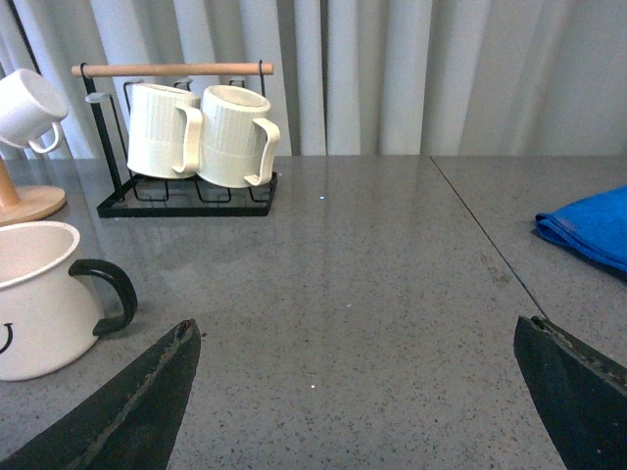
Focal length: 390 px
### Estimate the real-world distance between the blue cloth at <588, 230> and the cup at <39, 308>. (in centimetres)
51.8 centimetres.

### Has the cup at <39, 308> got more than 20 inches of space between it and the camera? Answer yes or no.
No.

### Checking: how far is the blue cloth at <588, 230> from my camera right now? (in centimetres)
42.7 centimetres.

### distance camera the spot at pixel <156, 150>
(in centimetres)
44.9 centimetres.

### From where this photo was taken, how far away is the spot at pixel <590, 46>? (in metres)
0.663 metres.

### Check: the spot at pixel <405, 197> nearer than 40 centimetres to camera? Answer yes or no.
No.

